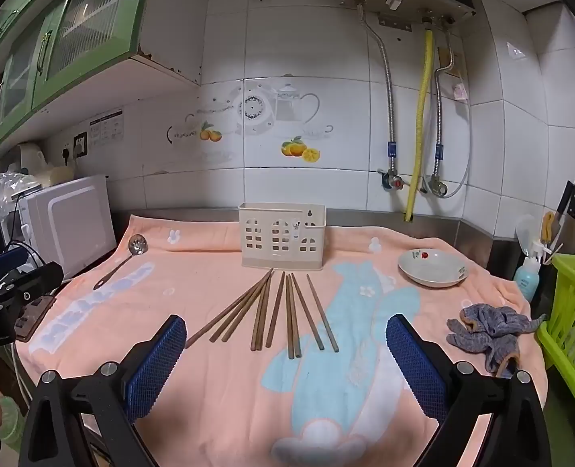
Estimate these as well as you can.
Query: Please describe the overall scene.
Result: The scene is a kitchen with white tiled walls, a green-framed cabinet at the upper left, and pipes running down the wall. A peach cloth with pale blue and white patterns covers the work surface, which holds several loose chopsticks, a ladle, a white plate, a crumpled grey cloth and a cream perforated holder. Dark gripper fingers with blue inner surfaces extend into view from both sides.
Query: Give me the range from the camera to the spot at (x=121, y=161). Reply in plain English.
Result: Around 64.3 cm.
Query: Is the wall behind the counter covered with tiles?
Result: Yes, it is tiled.
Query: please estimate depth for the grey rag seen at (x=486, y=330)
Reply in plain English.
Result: I'd say 28.8 cm.
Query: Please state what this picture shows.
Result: The picture shows a kitchen counter covered with a peach-coloured cloth, on which chopsticks, a ladle, a plate and a basket-like holder have been placed, with gripper fingers visible in the foreground.
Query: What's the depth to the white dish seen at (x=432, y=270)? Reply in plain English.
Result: That's 53.2 cm.
